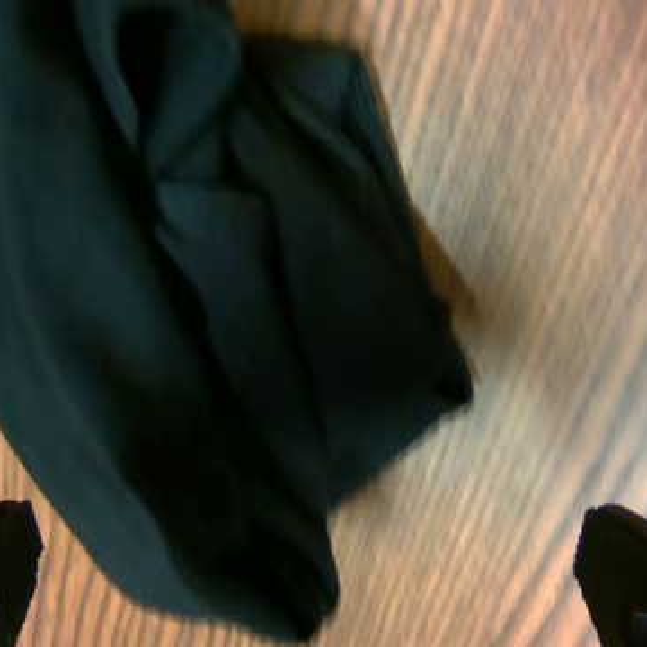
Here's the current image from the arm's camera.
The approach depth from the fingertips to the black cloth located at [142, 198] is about 8.0 centimetres.
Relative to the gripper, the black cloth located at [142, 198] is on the left.
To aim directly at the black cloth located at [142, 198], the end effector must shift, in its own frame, up.
